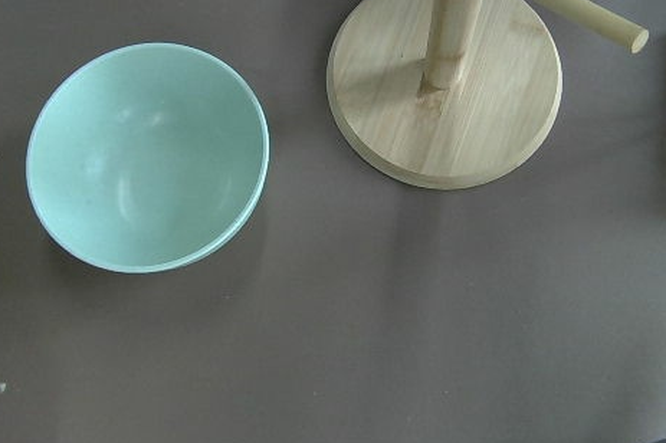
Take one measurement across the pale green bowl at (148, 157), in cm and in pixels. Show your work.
True size ≈ 13.4 cm
Edge pixels: (26, 158), (268, 158)
Size in pixels = 268 − 26 = 242 px
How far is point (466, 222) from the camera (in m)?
0.409
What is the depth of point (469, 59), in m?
0.425
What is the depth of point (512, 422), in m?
0.376
